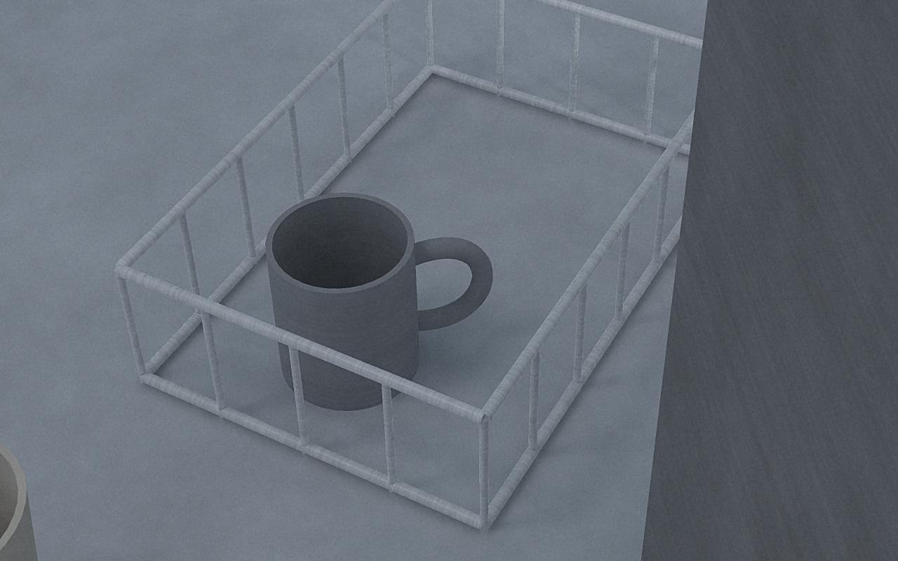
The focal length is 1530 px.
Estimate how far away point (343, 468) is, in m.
0.686
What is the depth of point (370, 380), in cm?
70.4
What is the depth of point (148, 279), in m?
0.672
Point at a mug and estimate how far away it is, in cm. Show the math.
Position in the image: (365, 313)
Edges: (266, 237), (465, 318)
Size in the image = √((465 - 266)² + (318 - 237)²) = 215 px
Real size ≈ 10.4 cm
Distance = focal length · real size / size in the image = 1530 · 10.4 / 215 = 74.0 cm
